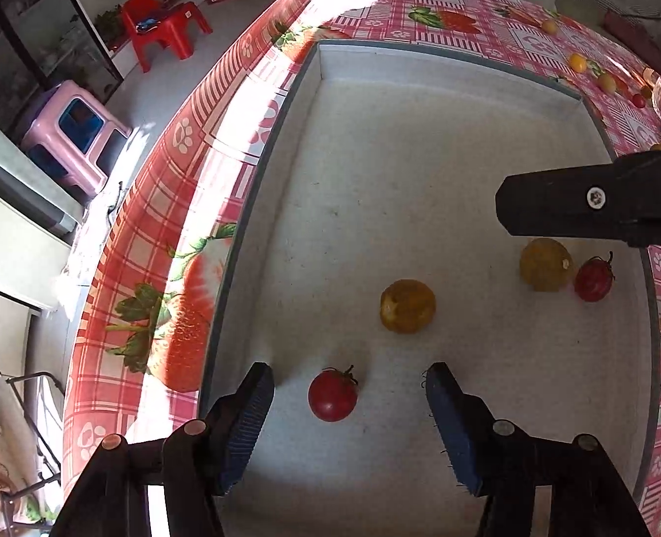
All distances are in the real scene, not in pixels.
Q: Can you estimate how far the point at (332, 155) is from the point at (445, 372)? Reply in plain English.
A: A straight line from the point at (445, 372) to the point at (332, 155) would be 13.3 centimetres long.
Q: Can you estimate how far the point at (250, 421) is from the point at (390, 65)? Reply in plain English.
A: A straight line from the point at (390, 65) to the point at (250, 421) would be 23.0 centimetres long.
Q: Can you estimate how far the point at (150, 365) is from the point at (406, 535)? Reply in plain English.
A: A straight line from the point at (406, 535) to the point at (150, 365) would be 14.3 centimetres long.
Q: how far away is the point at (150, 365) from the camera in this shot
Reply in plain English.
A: The distance between the lens and the point at (150, 365) is 12.0 centimetres.
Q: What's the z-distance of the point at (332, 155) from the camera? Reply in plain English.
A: The depth at the point at (332, 155) is 17.0 centimetres.
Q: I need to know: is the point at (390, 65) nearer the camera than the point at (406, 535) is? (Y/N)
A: N
